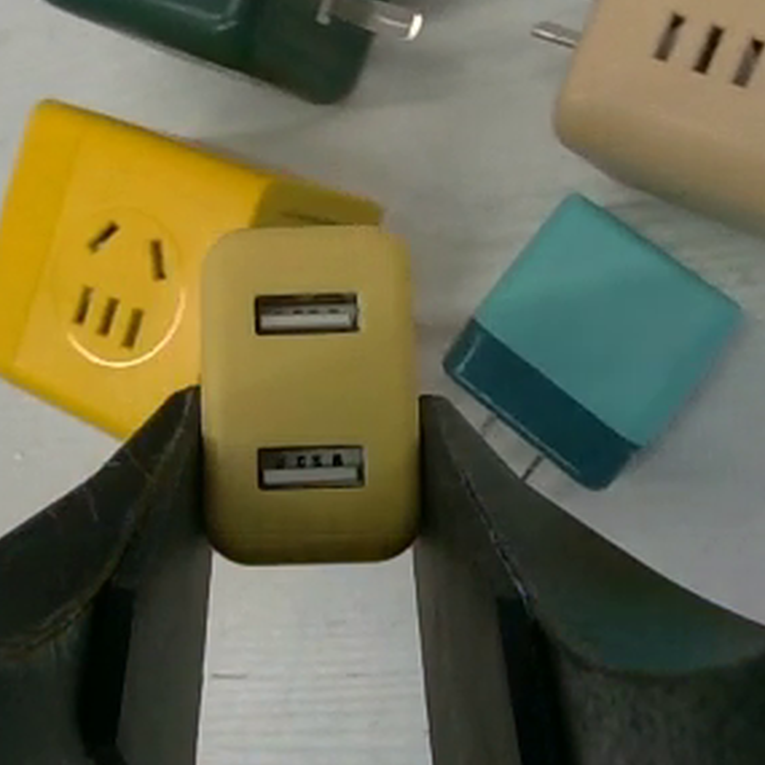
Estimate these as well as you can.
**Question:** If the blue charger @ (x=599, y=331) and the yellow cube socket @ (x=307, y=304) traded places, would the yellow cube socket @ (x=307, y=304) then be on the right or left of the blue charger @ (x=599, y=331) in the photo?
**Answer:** right

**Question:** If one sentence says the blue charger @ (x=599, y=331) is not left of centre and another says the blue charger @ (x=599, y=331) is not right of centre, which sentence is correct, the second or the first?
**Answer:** the first

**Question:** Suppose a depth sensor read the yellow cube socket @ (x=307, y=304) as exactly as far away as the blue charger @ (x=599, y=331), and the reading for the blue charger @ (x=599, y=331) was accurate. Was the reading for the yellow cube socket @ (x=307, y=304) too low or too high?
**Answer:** too high

